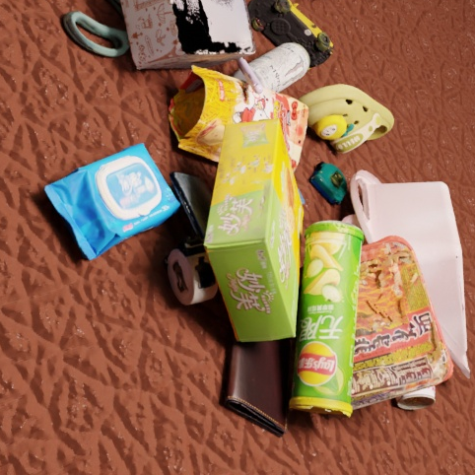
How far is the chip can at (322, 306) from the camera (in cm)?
105.2
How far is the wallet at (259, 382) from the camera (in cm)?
102.7
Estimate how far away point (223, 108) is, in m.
1.143
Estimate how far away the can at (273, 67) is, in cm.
129.5
